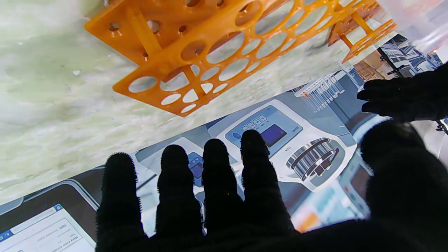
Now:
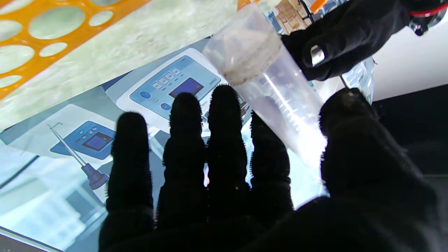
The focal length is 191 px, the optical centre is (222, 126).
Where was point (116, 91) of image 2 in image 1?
[214, 130]
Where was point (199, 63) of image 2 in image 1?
[282, 112]
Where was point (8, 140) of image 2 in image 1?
[140, 159]
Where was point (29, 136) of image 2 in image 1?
[153, 158]
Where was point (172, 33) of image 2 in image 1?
[277, 80]
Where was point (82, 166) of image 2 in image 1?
hidden
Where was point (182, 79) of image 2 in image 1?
[267, 125]
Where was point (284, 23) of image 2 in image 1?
[363, 80]
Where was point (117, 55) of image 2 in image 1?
[238, 94]
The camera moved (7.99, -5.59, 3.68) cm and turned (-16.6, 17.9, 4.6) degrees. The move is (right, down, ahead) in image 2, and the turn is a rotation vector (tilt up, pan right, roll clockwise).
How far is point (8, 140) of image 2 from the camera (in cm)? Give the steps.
Same point in image 1: (140, 159)
Lens distortion: too large to triangulate
Estimated depth ≈ 39.0 cm
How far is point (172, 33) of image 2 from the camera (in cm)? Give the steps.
Same point in image 1: (277, 80)
Lens distortion: small
Without the rotation = (277, 80) rotated by (16.6, -17.9, -4.6) degrees = (212, 16)
Disparity in x = 212 − 172 = 40 px
Pixels from centre = 212 − 222 = -10 px
Depth = (focal length × move right − pixels from centre × move ahead) / disparity = (191 × 7.99 − (-10) × 3.68) / 40 = (1526.09 − (-36.8)) / 40 = 1562.89 / 40 = 39.1 cm
